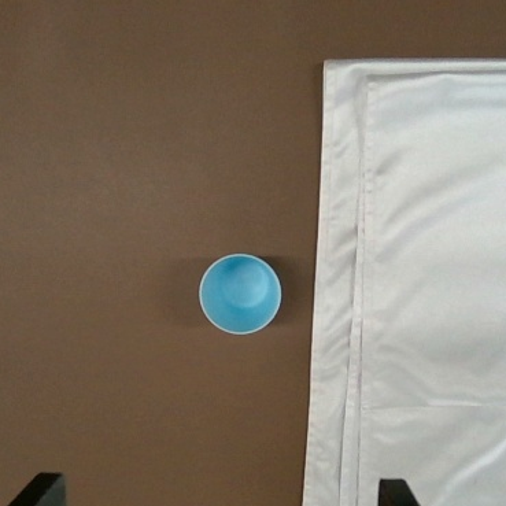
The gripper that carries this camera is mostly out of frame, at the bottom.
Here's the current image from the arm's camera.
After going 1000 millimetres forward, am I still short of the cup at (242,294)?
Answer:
Nope.
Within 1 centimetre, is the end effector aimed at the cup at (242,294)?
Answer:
Nope.
